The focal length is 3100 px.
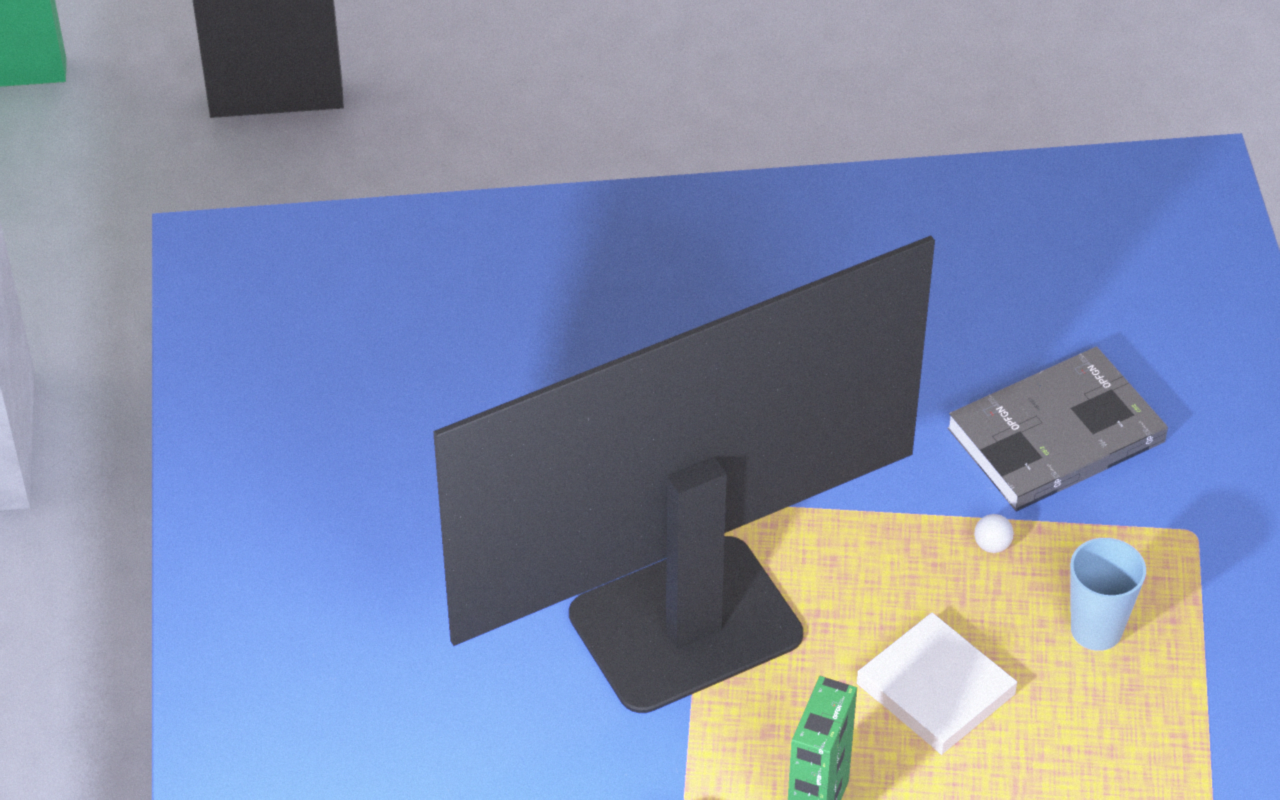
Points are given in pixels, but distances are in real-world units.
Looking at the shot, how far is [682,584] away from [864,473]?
238mm

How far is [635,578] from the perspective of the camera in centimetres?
340.2

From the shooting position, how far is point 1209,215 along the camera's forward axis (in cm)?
377.2

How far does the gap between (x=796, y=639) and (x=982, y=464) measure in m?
0.330

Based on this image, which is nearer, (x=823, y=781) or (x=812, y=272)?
(x=823, y=781)

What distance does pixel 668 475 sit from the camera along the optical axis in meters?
3.151

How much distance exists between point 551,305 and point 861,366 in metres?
0.604

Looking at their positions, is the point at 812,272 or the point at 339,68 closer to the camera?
the point at 812,272

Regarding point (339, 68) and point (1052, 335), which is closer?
point (1052, 335)

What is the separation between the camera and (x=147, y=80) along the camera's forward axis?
16.537 feet

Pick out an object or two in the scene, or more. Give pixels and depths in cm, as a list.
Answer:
- monitor (681,477): 314.7 cm
- box (823,743): 306.6 cm

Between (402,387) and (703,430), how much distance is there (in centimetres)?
58.2

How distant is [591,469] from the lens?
121.22 inches

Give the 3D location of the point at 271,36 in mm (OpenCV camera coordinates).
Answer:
(-578, -570, 4859)

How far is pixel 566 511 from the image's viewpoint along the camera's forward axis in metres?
3.109

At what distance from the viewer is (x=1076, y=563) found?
3.307 m

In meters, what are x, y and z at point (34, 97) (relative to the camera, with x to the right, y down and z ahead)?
(-0.980, -0.490, 5.015)

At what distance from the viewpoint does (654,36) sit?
16.755 feet
